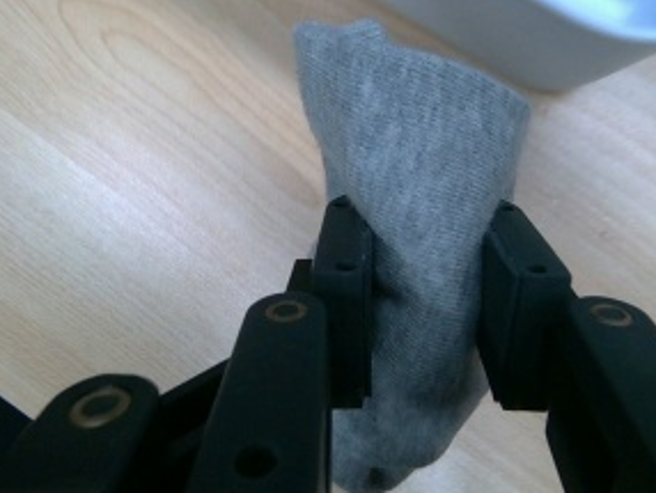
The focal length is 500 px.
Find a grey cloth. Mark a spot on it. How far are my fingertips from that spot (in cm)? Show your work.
Where the fingertips would meet: at (417, 246), depth ≈ 11.2 cm
Grey cloth: at (416, 120), depth ≈ 8.3 cm
Ahead = object depth − fingertip depth = 8.3 − 11.2 = -2.9 cm
Right of the fingertips ≈ -0.2 cm
Down from the fingertips ≈ -2.3 cm
Straight-line distance = √(ahead² + right² + down²) = √((-2.9)² + (-0.2)² + (-2.3)²) = 3.7 cm
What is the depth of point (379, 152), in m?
0.085
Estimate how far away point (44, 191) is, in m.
0.191
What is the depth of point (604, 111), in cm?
18.7
